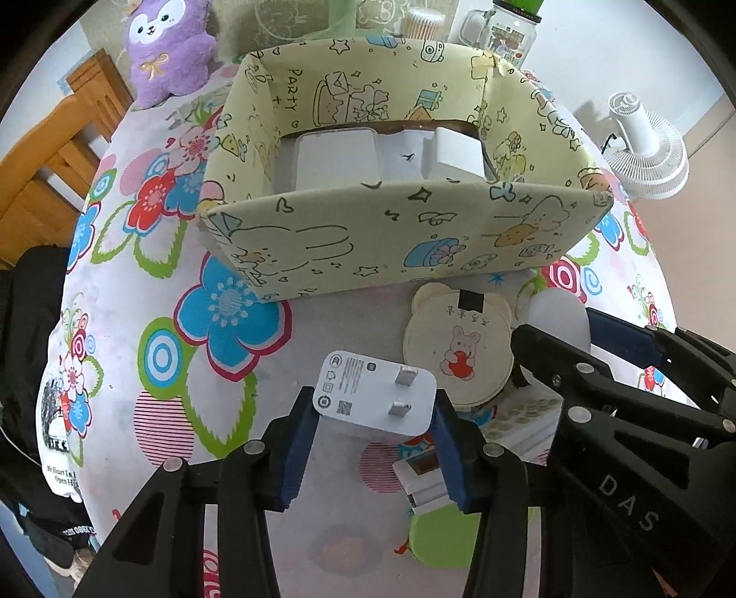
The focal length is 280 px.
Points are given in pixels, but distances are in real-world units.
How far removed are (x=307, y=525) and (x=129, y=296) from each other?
212mm

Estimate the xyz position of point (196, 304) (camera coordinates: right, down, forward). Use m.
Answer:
(-0.118, -0.012, 0.166)

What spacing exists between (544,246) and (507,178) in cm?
7.6

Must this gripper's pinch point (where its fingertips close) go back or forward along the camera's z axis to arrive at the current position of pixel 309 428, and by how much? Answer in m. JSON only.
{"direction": "back", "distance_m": 0.034}

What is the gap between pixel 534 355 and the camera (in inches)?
4.08

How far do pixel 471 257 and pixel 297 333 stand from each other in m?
0.110

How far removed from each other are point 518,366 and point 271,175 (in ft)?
0.654

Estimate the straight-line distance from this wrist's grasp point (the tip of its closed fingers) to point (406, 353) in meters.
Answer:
0.042

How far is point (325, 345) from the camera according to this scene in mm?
168

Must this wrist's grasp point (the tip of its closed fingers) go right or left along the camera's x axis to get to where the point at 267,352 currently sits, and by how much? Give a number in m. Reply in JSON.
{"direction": "left", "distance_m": 0.063}

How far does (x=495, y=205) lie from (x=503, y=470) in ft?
0.297

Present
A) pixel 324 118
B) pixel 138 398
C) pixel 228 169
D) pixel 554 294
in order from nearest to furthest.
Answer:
pixel 228 169 → pixel 554 294 → pixel 138 398 → pixel 324 118

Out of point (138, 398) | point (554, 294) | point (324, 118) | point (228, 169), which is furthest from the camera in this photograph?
point (324, 118)

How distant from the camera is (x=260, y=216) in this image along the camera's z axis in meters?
0.082

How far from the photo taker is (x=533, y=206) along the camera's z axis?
9.6 centimetres

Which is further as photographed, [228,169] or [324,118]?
[324,118]

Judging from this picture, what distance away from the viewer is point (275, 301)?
166 millimetres

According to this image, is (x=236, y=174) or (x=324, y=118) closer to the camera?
(x=236, y=174)

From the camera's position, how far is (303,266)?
0.123 meters

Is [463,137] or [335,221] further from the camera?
[463,137]

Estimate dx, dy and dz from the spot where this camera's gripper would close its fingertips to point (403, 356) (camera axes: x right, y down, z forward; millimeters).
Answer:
(20, -13, 39)

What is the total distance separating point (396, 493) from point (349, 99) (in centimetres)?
27.3

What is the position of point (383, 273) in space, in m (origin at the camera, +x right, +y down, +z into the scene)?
(0.007, -0.025, 0.147)

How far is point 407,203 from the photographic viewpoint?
8.8 centimetres

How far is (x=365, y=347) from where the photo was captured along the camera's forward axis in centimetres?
16.9

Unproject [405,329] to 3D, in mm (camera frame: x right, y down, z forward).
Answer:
(22, 5, 174)

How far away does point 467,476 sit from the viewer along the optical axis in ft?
0.214
